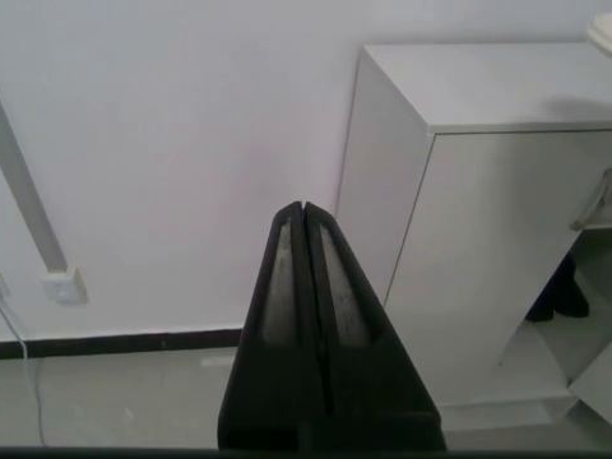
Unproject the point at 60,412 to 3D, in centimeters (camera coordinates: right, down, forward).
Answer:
(-54.1, 40.4, 87.3)

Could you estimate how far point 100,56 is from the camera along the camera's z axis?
54.7 centimetres

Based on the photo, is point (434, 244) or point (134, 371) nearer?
point (434, 244)

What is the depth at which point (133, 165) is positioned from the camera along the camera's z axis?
0.659 metres

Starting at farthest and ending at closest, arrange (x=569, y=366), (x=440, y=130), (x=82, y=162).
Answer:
(x=569, y=366) > (x=82, y=162) > (x=440, y=130)

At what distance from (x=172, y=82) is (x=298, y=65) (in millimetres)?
182

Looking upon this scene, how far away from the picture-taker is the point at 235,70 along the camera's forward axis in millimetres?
593

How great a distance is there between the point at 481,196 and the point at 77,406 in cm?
91.7

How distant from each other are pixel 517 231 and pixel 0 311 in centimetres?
95.7

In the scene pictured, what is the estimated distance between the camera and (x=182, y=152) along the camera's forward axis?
66.1cm

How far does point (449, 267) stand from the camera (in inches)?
21.28

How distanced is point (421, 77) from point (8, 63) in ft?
1.753

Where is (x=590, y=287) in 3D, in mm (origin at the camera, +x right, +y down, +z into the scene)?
(536, 110, 837)

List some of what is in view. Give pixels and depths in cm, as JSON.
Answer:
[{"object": "cabinet door", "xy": [513, 255], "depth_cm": 55.3}, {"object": "white cabinet", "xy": [474, 89], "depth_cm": 47.2}]

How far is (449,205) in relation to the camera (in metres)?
0.465

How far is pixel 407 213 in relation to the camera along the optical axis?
0.473 meters

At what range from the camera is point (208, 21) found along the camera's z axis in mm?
546

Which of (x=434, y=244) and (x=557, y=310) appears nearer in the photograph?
(x=434, y=244)
